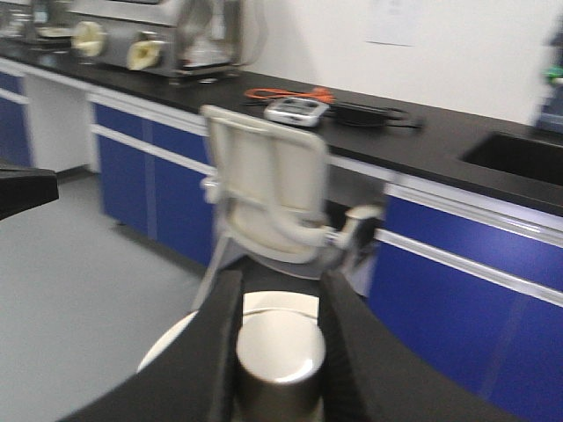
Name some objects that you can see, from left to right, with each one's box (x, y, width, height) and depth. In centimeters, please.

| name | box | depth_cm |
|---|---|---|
| blue cabinet | [0, 97, 32, 69] | 258.8 |
| grey metal machine | [69, 0, 171, 77] | 178.3 |
| blue cabinet | [94, 104, 119, 161] | 184.7 |
| beige folding chair | [193, 106, 188, 203] | 117.1 |
| black cable | [234, 0, 35, 67] | 208.4 |
| orange cable | [245, 87, 90, 17] | 174.4 |
| white multimeter | [264, 98, 65, 29] | 139.7 |
| blue cabinet | [368, 187, 195, 235] | 113.9 |

